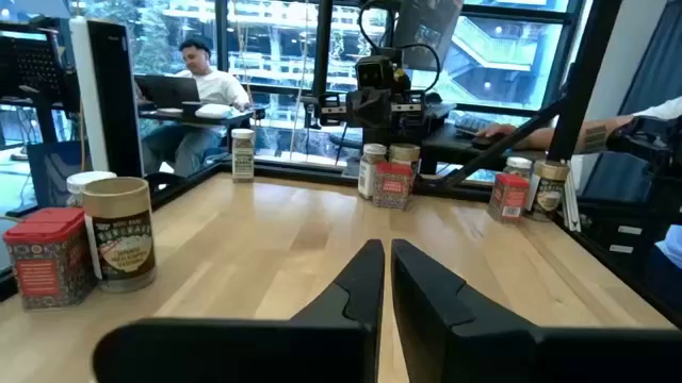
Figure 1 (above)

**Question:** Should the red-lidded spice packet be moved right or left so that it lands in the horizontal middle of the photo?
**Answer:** Left

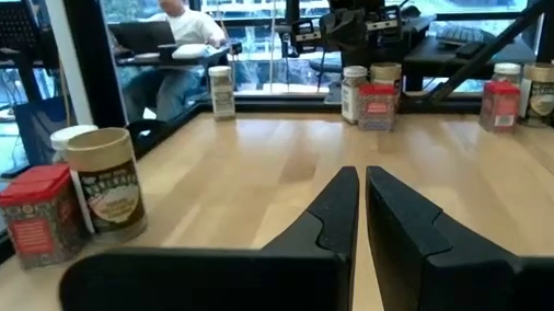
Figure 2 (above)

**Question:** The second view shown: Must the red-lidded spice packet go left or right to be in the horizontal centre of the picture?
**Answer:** Right

